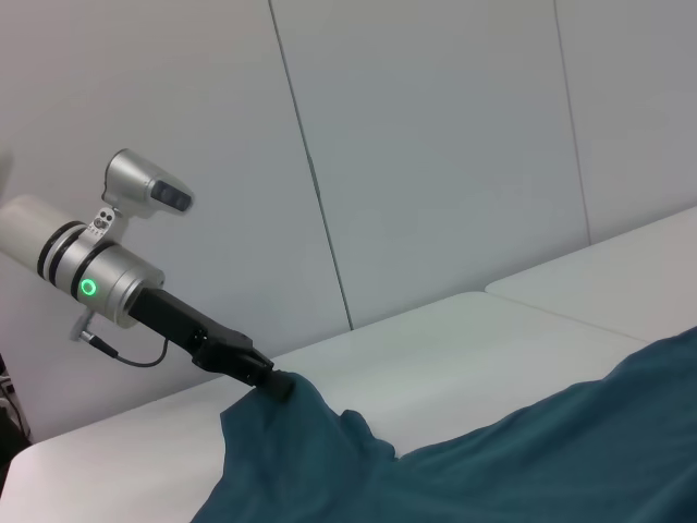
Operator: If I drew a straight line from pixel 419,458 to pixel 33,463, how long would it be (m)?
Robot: 0.425
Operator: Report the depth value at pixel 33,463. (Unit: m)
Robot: 0.686
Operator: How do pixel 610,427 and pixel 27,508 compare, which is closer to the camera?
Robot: pixel 610,427
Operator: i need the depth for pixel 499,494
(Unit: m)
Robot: 0.435
